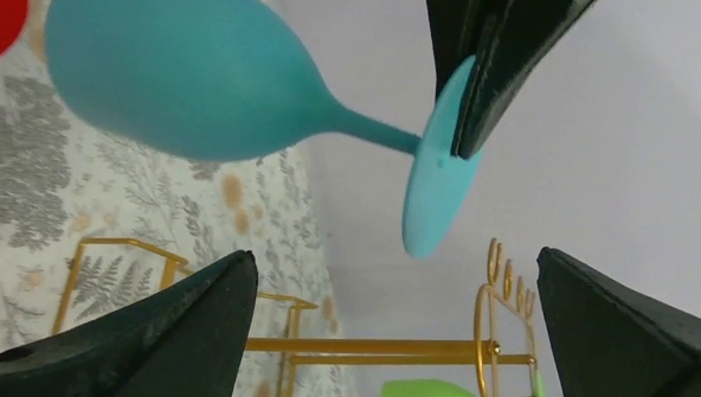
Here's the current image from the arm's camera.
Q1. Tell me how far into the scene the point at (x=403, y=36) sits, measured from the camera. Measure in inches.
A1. around 27.2 in

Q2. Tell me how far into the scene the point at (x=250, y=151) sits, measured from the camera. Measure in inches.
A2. around 8.0 in

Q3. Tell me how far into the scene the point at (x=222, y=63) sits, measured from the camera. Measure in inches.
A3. around 7.4 in

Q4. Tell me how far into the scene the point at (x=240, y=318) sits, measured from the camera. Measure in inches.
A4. around 5.4 in

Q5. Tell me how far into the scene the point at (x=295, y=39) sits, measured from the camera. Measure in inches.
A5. around 8.1 in

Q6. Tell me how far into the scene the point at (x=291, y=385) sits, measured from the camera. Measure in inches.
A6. around 27.4 in

